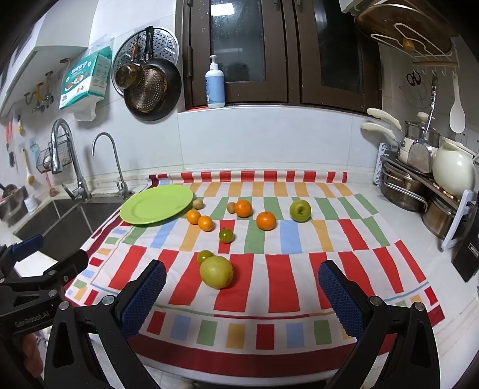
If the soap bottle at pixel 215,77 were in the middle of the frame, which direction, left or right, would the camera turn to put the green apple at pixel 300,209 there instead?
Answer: right
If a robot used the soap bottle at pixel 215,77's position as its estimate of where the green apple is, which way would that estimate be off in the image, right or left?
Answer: left
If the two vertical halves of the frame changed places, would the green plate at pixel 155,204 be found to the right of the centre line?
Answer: yes
